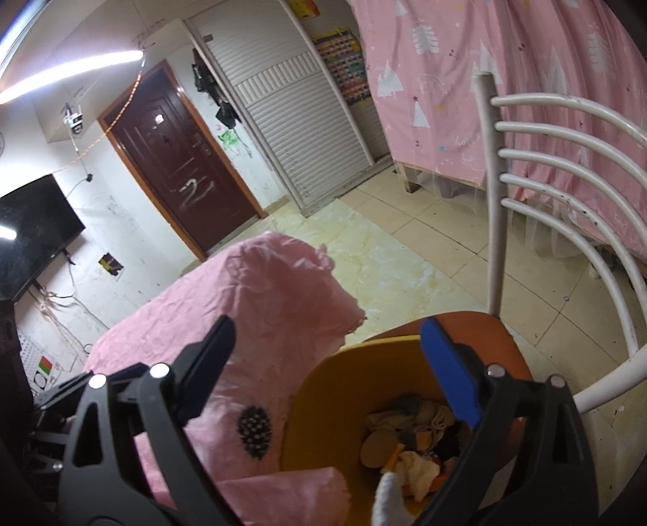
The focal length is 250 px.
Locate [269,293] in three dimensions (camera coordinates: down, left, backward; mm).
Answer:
(47, 73, -300)

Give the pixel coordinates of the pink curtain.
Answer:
[526, 73]

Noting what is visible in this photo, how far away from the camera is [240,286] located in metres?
0.264

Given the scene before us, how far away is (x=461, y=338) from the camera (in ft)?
1.361

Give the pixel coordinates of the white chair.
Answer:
[568,165]

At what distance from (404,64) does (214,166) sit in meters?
1.963

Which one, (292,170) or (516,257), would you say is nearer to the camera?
(516,257)

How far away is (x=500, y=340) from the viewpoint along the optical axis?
370 mm

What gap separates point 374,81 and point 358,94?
0.661 metres

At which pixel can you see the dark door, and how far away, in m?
[178,154], 1.996 m

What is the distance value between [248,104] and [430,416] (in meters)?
1.951

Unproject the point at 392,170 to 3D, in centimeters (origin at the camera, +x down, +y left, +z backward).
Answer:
(-73.1, -55.5, -202.3)

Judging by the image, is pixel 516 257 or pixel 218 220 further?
pixel 218 220

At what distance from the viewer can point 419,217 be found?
4.665ft

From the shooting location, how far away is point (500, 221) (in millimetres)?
305

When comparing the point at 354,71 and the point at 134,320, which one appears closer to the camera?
the point at 134,320

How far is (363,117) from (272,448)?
7.254 feet

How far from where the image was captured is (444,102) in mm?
898

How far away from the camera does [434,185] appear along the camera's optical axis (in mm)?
1430

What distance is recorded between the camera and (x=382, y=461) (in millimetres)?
282
